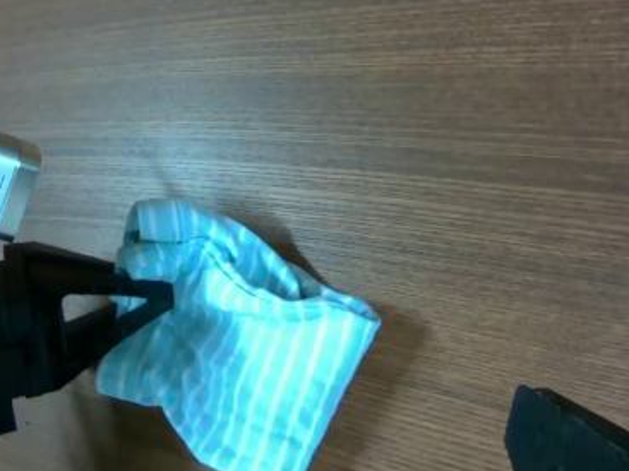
Guess how far the spot at pixel (405, 196) is from the lens.
around 279 mm
the spot at pixel (365, 336) further from lens than the spot at pixel (48, 170)
nope
How far is the spot at pixel (405, 196) located from the spot at pixel (485, 321)?
around 68 mm
Which is farther from the spot the photo was taken from, the spot at pixel (23, 346) or the spot at pixel (184, 88)?
the spot at pixel (184, 88)
Distance between the spot at pixel (365, 336) and the spot at pixel (184, 88) please
around 192 mm
What depth does the camera see the spot at pixel (448, 190) at?
around 272 mm
Next, the distance between the spot at pixel (23, 346) and the spot at pixel (48, 170).
around 177 mm
